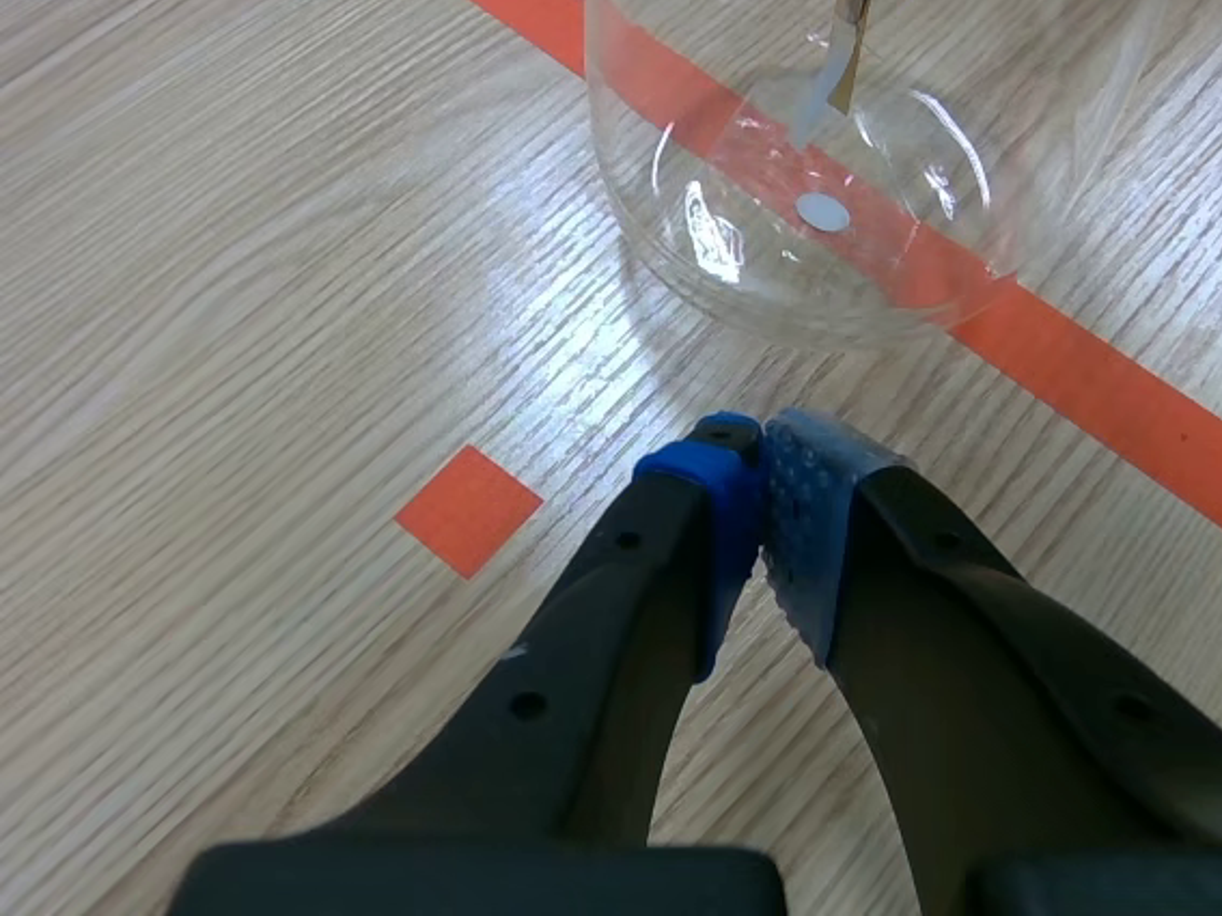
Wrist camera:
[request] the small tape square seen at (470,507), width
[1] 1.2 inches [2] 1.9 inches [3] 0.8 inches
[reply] 3
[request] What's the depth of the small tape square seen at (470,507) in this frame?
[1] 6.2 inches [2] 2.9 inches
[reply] 1
